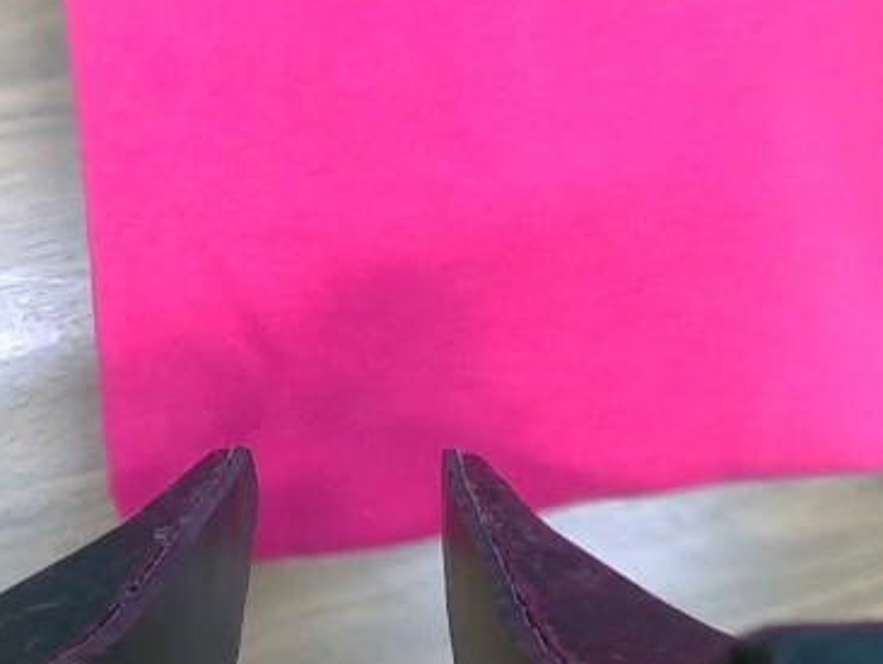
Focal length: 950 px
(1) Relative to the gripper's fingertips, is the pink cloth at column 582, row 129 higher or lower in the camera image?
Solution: higher
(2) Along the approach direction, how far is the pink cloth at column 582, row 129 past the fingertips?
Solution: 3.4in
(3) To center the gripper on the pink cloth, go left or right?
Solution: right
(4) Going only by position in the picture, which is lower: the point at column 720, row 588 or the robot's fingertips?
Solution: the point at column 720, row 588
